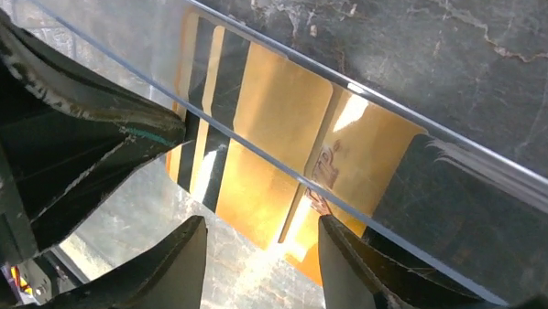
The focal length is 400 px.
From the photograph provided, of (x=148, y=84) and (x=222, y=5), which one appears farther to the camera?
(x=148, y=84)

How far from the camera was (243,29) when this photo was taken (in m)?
0.16

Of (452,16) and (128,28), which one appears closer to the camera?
(452,16)

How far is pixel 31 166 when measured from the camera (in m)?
0.12

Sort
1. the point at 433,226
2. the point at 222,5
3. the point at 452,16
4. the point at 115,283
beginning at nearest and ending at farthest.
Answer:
1. the point at 115,283
2. the point at 452,16
3. the point at 433,226
4. the point at 222,5

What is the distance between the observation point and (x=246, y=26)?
156mm

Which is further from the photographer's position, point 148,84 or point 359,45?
point 148,84

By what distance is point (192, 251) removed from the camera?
0.12m

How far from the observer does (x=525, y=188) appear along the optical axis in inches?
4.65

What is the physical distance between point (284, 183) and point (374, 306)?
3.75 inches

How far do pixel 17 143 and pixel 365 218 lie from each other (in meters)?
0.12

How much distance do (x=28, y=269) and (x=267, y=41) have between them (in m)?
0.40

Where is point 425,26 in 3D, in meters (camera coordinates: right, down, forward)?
(0.045, -0.038, 0.119)

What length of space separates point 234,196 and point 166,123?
0.05 m

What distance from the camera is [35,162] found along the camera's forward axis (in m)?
0.12

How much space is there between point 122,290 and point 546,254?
12.2cm

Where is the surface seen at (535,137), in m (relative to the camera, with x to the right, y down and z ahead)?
(0.074, -0.005, 0.113)

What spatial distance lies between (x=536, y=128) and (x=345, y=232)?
61 millimetres

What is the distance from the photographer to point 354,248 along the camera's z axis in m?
0.10

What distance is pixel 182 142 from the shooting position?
18.5 cm

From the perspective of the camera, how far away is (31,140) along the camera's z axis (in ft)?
0.38

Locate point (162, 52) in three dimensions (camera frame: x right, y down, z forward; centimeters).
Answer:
(-5.2, -4.8, 18.7)

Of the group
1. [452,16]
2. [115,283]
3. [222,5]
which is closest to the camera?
[115,283]
